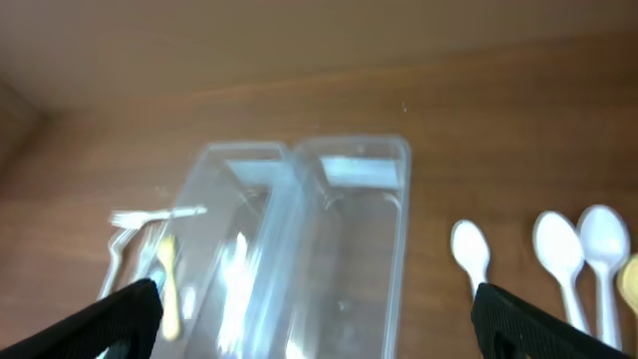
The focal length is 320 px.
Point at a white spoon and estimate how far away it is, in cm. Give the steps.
Location: (471, 250)
Edges: (458, 263), (487, 248)
Size in the image = √((487 − 458)² + (263 − 248)²) = 33 px
True size ≈ 3.4 cm
Distance from the camera = focal length × true size / size in the image = 320 × 3.4 / 33 = 33.0 cm
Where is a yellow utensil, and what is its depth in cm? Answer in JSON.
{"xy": [171, 328], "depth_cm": 40.6}
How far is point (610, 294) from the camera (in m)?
0.289
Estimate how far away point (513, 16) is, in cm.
44.4
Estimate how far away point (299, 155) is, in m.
0.373
